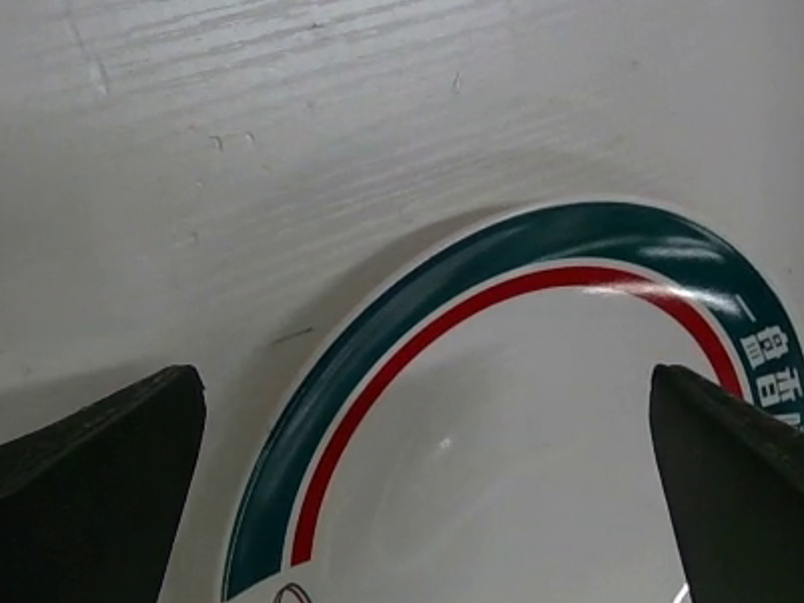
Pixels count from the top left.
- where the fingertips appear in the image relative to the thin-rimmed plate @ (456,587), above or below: above
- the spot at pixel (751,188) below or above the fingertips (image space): above
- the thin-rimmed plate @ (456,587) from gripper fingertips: 0.079 metres
